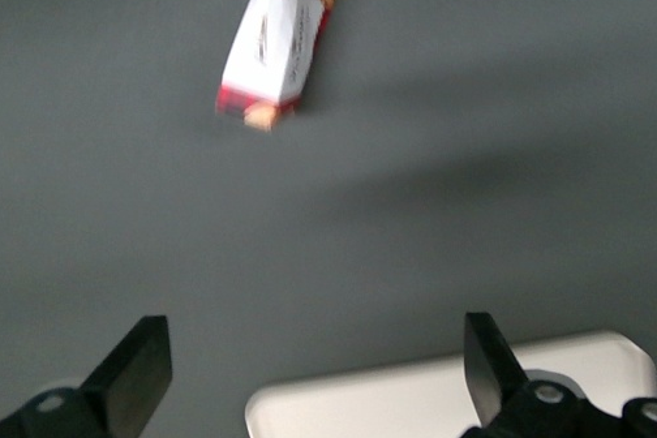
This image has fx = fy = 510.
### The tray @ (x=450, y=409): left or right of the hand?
right

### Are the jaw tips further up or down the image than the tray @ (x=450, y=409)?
up

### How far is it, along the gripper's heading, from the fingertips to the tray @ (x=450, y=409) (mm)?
253

